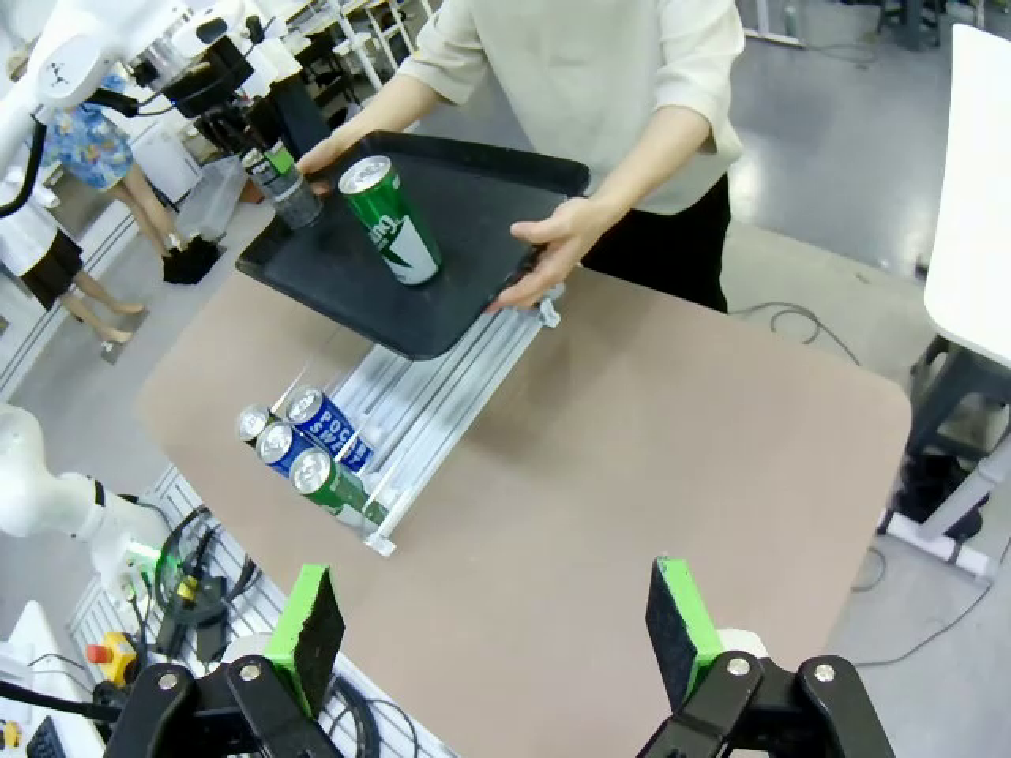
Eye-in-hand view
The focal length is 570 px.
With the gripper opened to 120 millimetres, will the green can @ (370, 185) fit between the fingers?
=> yes
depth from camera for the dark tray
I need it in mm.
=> 665 millimetres
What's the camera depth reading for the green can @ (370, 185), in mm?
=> 509 millimetres
